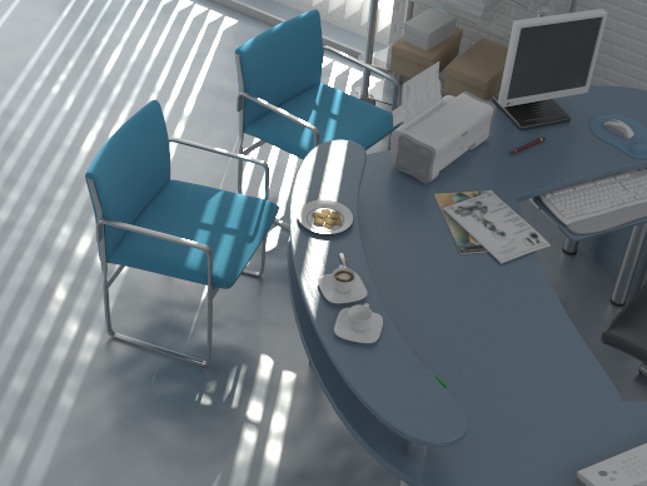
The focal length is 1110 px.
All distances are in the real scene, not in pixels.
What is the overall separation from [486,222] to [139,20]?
9.79 feet

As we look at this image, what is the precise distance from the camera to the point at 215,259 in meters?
3.80

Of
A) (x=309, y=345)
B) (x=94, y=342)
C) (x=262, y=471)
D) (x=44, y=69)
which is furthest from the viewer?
(x=44, y=69)

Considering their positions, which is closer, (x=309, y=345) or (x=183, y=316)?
(x=309, y=345)

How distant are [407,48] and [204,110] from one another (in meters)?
1.00

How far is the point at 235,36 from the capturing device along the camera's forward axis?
19.0 feet

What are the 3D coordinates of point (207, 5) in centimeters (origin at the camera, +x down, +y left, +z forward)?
(-128, 62, 602)

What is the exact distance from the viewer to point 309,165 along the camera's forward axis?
341 centimetres

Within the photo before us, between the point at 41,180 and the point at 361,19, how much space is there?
199 centimetres

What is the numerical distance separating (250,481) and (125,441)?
1.44 ft

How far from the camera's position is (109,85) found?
5332 mm

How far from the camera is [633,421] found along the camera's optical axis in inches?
113

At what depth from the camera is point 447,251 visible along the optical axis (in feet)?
11.0

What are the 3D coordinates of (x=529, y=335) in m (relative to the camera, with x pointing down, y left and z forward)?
(0.26, -0.58, 3.10)

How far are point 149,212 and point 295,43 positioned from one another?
102cm

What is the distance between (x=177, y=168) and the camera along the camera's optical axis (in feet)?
16.0

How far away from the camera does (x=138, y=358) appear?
3.98 meters

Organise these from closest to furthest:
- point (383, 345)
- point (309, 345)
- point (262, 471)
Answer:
point (383, 345)
point (309, 345)
point (262, 471)

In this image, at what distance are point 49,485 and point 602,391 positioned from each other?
1.74 m

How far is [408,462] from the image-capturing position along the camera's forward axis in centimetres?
272

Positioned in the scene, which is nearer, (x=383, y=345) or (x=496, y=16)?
(x=383, y=345)

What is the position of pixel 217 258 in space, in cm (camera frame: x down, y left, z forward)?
(5, 36, 380)

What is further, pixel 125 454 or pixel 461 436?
pixel 125 454
